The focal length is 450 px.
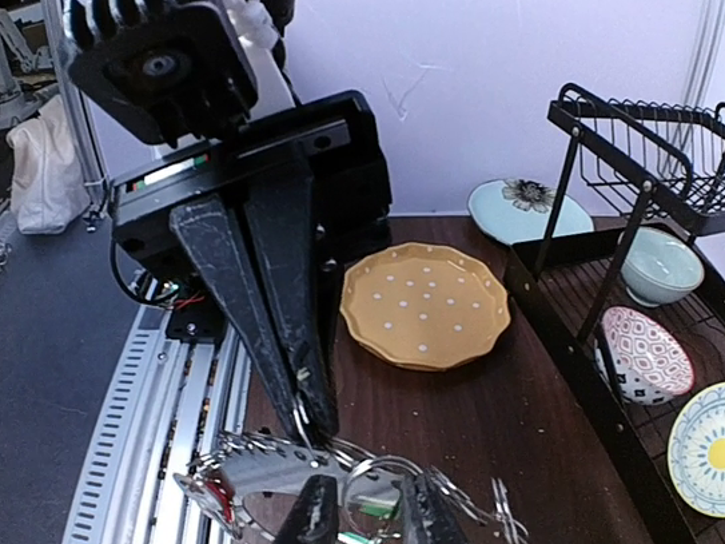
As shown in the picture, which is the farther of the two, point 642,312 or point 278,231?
point 642,312

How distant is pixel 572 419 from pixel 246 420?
0.322m

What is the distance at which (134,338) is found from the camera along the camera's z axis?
1.562 ft

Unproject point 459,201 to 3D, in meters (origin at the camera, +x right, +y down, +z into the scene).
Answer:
(0.164, -0.118, 0.744)

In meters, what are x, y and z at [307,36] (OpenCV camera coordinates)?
(-0.075, -0.321, 0.561)

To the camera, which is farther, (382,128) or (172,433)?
(382,128)

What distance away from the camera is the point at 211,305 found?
1.668 feet

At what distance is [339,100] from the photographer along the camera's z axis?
14.6 cm

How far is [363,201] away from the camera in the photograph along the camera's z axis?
169 millimetres

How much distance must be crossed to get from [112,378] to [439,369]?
34.9 centimetres

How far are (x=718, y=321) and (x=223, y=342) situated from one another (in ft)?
2.060

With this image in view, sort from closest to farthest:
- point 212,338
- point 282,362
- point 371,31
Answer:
point 282,362
point 212,338
point 371,31

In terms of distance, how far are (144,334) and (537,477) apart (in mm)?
442

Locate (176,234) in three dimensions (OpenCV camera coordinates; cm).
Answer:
(-5.7, -1.1, 13.2)

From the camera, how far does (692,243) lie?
50.1cm

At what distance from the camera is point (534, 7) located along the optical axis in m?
0.535

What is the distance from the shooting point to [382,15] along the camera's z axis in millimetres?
547

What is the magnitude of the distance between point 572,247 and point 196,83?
1.784 ft

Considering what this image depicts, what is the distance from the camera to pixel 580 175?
0.710 metres

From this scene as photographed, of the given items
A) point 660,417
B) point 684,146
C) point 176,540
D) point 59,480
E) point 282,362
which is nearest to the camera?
point 282,362

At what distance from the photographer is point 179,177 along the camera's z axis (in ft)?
0.456

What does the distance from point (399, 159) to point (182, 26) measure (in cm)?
63.7

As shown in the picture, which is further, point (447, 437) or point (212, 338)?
point (212, 338)
